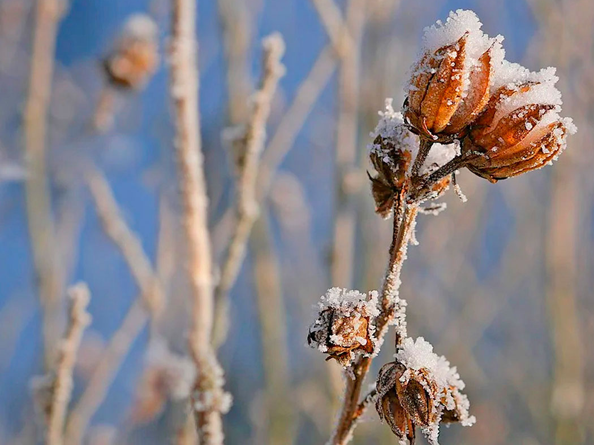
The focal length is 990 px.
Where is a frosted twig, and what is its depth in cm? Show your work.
Location: (249, 179)
Opposite edges: (214, 347), (276, 33)
Size in the image = √((276 - 214)² + (347 - 33)²) = 320 px
Real size ≈ 7.6 cm
Distance = focal length · real size / size in the image = 990 · 7.6 / 320 = 23.5 cm
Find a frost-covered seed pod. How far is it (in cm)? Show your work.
Location: (451, 77)
Opposite edges: (428, 139), (474, 14)
Size in the image = √((474 - 428)² + (139 - 14)²) = 133 px
Real size ≈ 2.5 cm
Distance = focal length · real size / size in the image = 990 · 2.5 / 133 = 18.6 cm
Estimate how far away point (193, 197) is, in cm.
22.1
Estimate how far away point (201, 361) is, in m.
0.22
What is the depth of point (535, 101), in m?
0.18
